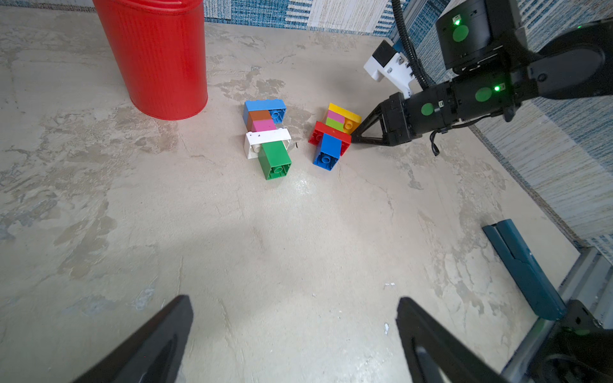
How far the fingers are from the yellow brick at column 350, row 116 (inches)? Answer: 13.8 inches
